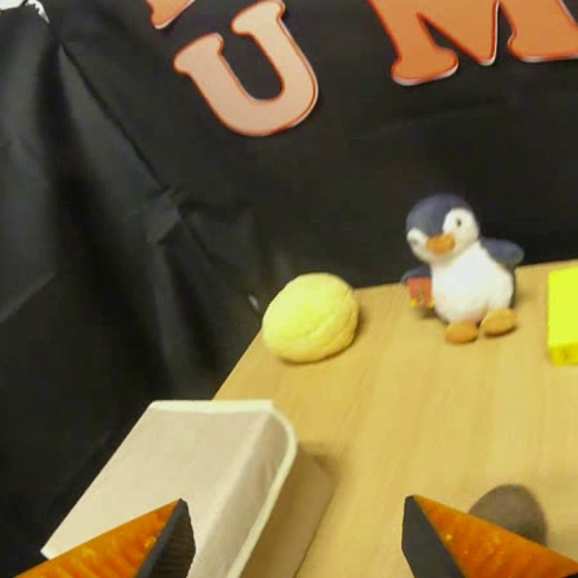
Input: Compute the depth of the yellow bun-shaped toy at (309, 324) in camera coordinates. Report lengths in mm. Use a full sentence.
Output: Looking through the camera, the yellow bun-shaped toy at (309, 324) is about 662 mm away.
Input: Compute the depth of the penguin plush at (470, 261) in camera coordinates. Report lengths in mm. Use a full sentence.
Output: Looking through the camera, the penguin plush at (470, 261) is about 539 mm away.
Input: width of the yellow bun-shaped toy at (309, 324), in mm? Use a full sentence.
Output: The yellow bun-shaped toy at (309, 324) has a width of 152 mm.
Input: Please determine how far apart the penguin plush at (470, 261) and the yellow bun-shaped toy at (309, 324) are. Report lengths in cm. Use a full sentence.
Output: The penguin plush at (470, 261) and the yellow bun-shaped toy at (309, 324) sit about 26.6 cm from each other.
